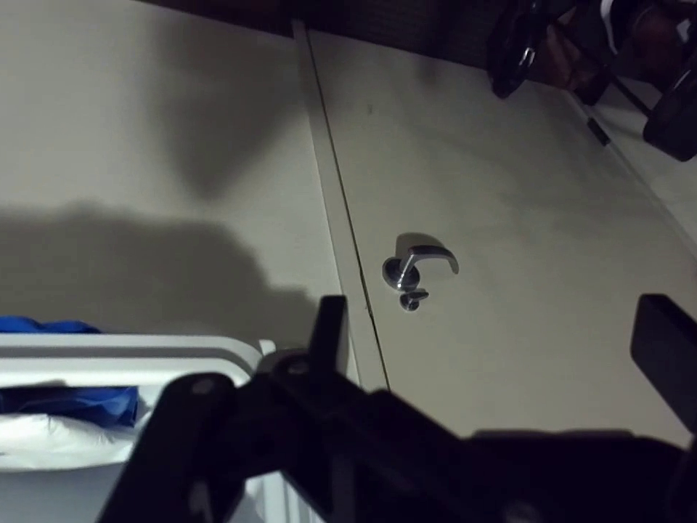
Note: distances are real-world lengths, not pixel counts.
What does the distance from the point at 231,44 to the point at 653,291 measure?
1164 mm

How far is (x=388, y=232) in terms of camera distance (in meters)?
1.033

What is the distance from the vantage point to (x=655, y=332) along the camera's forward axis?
0.143 metres

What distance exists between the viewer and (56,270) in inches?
30.46

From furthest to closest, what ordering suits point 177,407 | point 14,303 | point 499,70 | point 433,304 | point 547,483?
point 499,70 → point 433,304 → point 14,303 → point 177,407 → point 547,483

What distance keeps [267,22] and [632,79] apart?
0.998 metres

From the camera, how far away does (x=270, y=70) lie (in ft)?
4.317

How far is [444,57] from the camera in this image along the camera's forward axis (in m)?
1.678

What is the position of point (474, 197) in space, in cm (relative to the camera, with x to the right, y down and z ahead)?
(29.0, -14.6, 120.5)

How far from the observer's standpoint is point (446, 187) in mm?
1202

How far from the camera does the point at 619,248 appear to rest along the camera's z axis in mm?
1248

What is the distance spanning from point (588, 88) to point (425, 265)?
1.189 metres

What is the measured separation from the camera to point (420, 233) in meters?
1.062

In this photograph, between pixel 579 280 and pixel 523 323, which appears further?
pixel 579 280

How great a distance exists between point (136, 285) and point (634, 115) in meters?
1.576

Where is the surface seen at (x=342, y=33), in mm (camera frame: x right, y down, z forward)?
(-16, -667, 1570)

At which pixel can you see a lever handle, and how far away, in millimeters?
[412, 269], 958 millimeters

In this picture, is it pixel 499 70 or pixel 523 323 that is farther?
pixel 499 70
